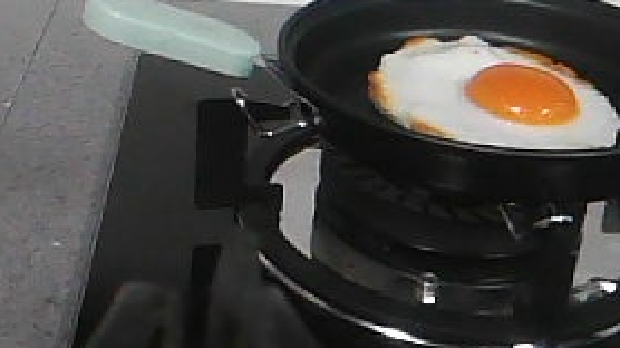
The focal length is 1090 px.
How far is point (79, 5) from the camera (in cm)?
70.4
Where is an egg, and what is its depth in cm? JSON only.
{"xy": [476, 92], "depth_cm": 42.5}
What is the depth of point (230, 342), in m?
0.101
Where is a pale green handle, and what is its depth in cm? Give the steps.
Pixel: (146, 25)
Edges: (86, 8), (260, 58)
Apparent size = √((260 - 86)² + (58 - 8)²) = 181 px
Real size ≈ 6.4 cm
Depth = focal length × real size / apparent size = 1090 × 6.4 / 181 = 38.5 cm
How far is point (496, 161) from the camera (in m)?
0.356
